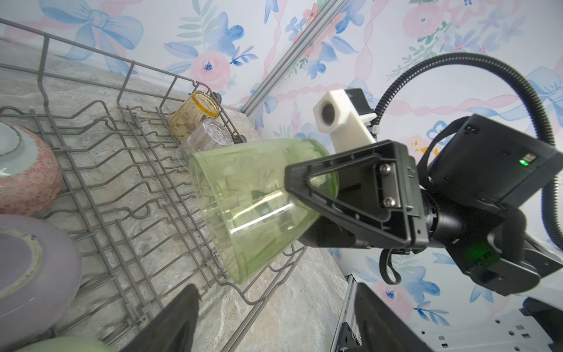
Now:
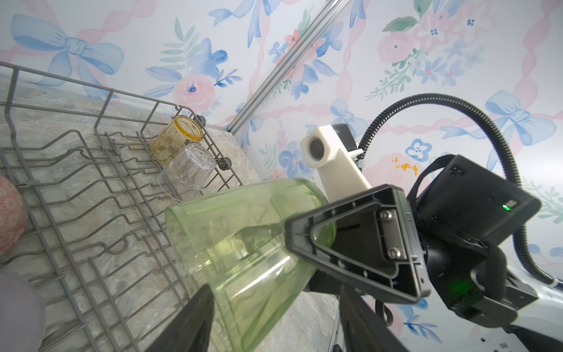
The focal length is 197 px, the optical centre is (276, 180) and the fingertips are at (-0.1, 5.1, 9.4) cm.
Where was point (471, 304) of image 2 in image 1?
[486, 266]
